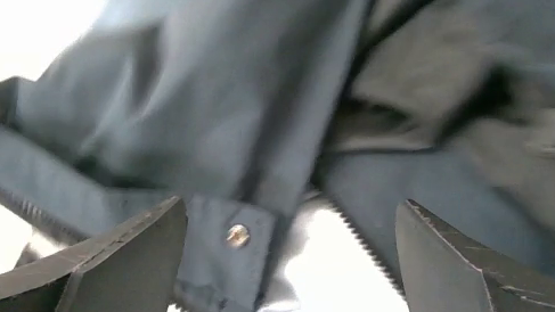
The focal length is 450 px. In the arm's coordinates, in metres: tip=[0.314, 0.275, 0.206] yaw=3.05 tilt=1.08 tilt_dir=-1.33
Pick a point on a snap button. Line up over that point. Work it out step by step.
Snap button: at (235, 236)
Where the gripper would land: (388, 208)
Offset right in the image ≈ -0.063 m
Offset up in the image ≈ -0.014 m
Image right, in the arm's axes = (cos(yaw), sin(yaw)) = (cos(3.05), sin(3.05)) = (-0.996, 0.091)
Image up, in the arm's axes = (-sin(yaw), cos(yaw)) = (-0.091, -0.996)
Move = offset right × image right + offset up × image up = -0.063 × (-0.996, 0.091) + (-0.014) × (-0.091, -0.996) = (0.064, 0.008) m
Target = tip + move = (0.314, 0.275) + (0.064, 0.008) = (0.378, 0.283) m
Length of the move = √(0.064² + 0.008²) = 0.064 m
Lined up before moving (within 0.02 m)? 0.064 ≥ 0.02, so no
